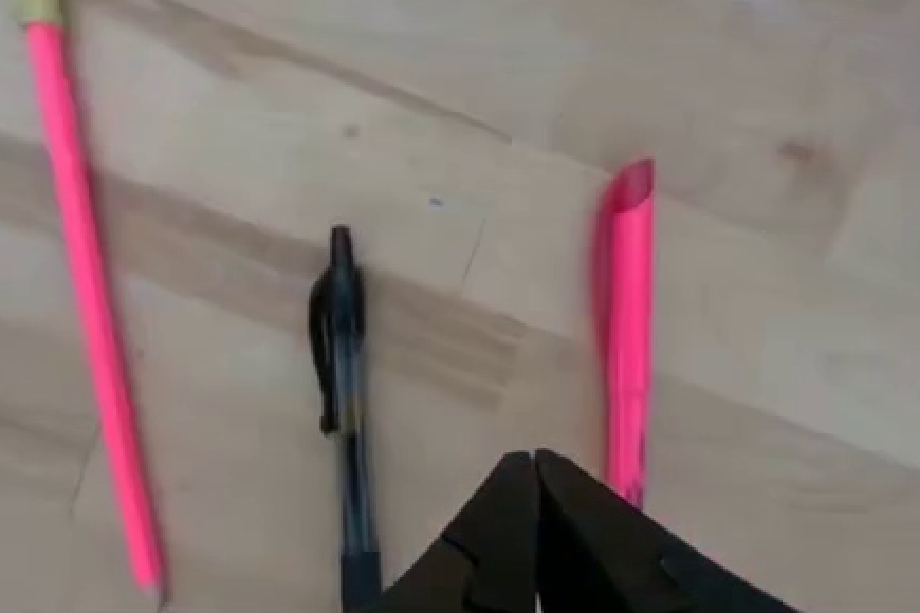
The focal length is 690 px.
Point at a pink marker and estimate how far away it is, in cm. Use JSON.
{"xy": [629, 324], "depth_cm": 18.7}
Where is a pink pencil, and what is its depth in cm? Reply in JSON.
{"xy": [96, 328], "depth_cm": 17.6}
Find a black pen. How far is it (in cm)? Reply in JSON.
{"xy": [343, 409], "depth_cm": 18.1}
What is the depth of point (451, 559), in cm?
6.9
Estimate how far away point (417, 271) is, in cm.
18.6
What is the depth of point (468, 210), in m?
0.186
